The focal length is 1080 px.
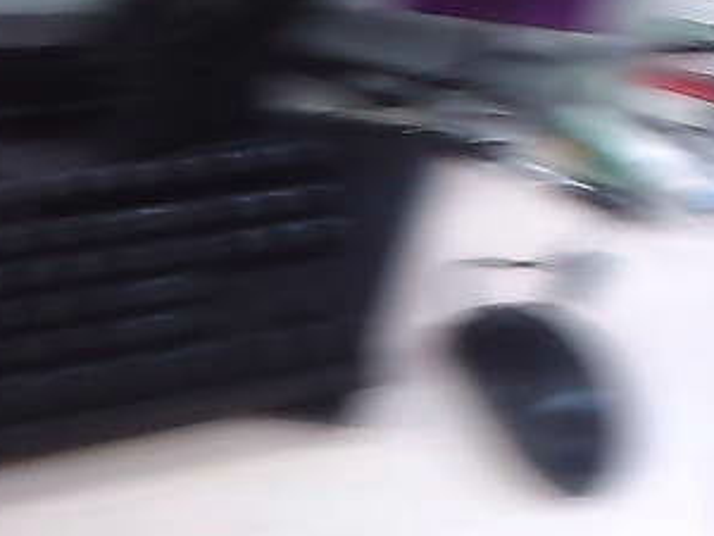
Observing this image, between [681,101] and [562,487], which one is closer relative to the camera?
[562,487]

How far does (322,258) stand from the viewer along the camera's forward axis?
1.593 ft

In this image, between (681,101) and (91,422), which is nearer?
(91,422)

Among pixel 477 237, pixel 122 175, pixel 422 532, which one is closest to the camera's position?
pixel 422 532

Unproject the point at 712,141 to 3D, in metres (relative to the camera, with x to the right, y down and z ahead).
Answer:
(0.206, -0.073, 0.617)

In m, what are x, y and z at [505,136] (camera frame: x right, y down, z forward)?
(0.085, -0.075, 0.615)

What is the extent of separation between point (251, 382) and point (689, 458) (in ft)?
0.64

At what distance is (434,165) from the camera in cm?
60.6

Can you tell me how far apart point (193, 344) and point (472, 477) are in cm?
13.1

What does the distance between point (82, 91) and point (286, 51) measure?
11.3cm

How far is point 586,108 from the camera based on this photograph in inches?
23.84

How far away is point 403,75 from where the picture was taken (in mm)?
592

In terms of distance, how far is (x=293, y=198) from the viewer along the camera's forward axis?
1.652 ft

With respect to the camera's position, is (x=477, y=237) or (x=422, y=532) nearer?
(x=422, y=532)

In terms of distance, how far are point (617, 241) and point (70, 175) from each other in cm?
27.8

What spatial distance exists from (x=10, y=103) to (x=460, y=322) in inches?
10.68

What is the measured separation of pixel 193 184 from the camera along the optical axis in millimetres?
506

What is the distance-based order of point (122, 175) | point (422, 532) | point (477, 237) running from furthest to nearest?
point (477, 237)
point (122, 175)
point (422, 532)

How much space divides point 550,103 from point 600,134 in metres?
0.04

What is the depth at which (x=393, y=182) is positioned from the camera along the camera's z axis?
0.58 meters

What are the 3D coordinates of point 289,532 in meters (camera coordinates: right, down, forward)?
(-0.027, 0.107, 0.438)

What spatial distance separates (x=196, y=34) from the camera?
0.52 m

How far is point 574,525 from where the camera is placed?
1.454 feet
